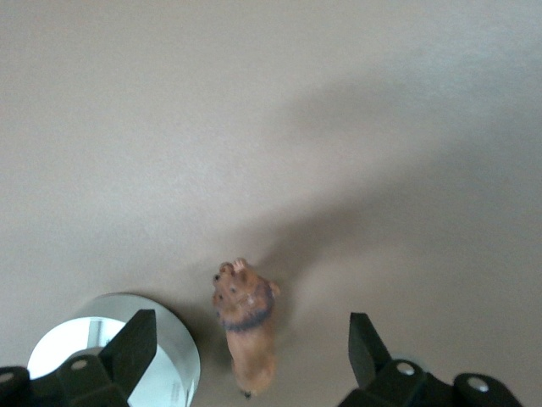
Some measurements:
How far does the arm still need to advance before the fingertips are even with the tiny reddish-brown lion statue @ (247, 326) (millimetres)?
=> Still 18 millimetres.
